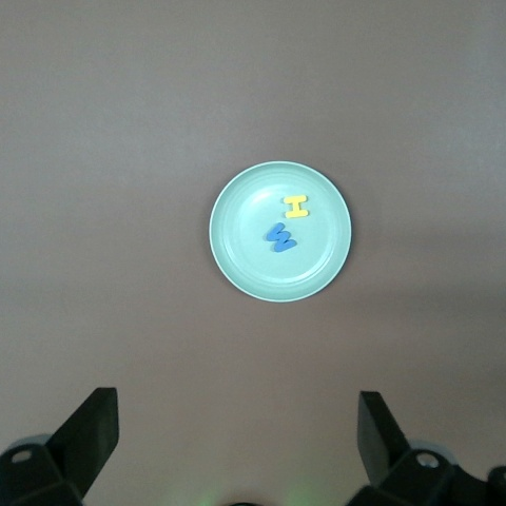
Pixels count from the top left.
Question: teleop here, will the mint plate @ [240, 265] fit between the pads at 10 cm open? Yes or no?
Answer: No.

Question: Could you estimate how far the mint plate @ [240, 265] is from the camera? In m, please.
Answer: 0.604 m.

